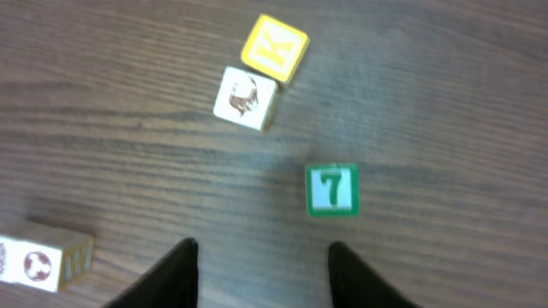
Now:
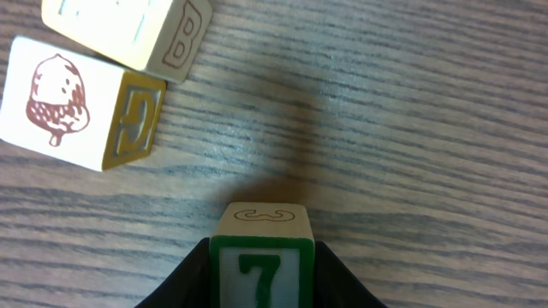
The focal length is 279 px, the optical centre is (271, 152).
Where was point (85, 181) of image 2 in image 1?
[229, 145]
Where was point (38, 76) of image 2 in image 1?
[236, 84]
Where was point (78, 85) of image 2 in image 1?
[254, 88]
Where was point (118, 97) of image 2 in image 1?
[271, 94]
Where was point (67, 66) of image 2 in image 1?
[250, 80]
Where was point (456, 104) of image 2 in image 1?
[443, 102]
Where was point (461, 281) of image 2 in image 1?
[451, 208]
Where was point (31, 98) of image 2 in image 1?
[231, 94]
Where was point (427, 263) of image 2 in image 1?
[429, 195]
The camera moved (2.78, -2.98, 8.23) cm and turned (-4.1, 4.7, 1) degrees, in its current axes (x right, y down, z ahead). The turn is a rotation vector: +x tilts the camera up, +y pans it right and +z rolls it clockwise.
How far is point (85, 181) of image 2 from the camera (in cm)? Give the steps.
Match in image 1: (229, 145)
Lens distortion: small
Without the rotation = (229, 145) rotated by (4.1, -4.7, -1) degrees = (205, 126)
Shift in x = 205 - 85 = 120 px
Pixels from centre = 205 - 271 = -66 px
Depth = (focal length * move right - pixels from centre * move ahead) / shift = (279 * 2.78 - (-66) * 8.23) / 120 = (775.62 - (-543.18)) / 120 = 1318.8 / 120 = 11.0 cm
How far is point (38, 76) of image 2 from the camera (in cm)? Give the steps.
Match in image 1: (236, 84)
Lens distortion: small
Without the rotation = (236, 84) rotated by (4.1, -4.7, -1) degrees = (210, 62)
Shift in x = 210 - 38 = 172 px
Pixels from centre = 210 - 271 = -61 px
Depth = (focal length * move right - pixels from centre * move ahead) / shift = (279 * 2.78 - (-61) * 8.23) / 172 = (775.62 - (-502.03)) / 172 = 1277.65 / 172 = 7.4 cm
